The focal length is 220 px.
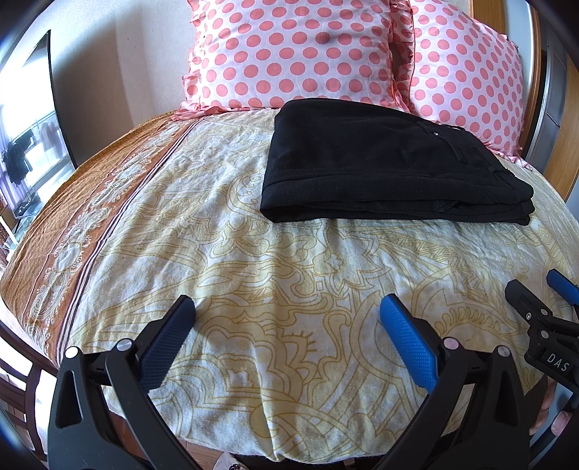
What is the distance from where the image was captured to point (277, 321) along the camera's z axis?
108 millimetres

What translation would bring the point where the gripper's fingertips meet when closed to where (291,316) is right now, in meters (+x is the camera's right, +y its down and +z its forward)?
(0.001, 0.006, -0.021)

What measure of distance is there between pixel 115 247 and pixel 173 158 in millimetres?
157

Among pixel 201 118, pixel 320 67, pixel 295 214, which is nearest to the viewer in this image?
pixel 295 214

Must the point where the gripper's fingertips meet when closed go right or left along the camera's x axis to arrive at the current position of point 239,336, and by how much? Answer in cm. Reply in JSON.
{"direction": "left", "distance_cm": 2.5}

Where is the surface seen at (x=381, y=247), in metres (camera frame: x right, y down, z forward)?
(0.062, 0.007, 0.141)

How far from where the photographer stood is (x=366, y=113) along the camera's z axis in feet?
0.815

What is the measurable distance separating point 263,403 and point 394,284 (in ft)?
0.319

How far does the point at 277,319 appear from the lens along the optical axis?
10.8cm

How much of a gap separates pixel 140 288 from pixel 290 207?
11.6 cm

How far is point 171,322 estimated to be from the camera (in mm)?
81

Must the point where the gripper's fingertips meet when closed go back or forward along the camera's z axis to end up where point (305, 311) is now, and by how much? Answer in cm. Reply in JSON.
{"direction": "back", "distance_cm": 1.9}

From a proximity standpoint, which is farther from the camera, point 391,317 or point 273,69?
point 273,69

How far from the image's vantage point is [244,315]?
109 millimetres

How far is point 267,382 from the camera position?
0.086 m

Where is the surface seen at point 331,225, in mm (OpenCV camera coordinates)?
(30, -8, 155)

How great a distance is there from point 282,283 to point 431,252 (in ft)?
0.351

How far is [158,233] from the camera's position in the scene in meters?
0.152

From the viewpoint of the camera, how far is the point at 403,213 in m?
0.152

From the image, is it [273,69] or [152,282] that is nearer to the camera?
[152,282]

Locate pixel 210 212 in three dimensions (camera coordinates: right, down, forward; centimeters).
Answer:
(-6.1, -1.9, 16.7)

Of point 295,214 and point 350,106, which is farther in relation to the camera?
point 350,106

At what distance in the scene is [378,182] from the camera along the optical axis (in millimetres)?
142

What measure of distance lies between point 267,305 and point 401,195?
0.377 ft

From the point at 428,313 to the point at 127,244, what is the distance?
0.213 meters

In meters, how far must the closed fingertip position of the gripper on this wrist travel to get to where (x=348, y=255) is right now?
0.045

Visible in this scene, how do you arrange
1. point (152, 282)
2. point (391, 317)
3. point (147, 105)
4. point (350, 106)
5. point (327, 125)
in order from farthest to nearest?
point (147, 105), point (350, 106), point (327, 125), point (152, 282), point (391, 317)
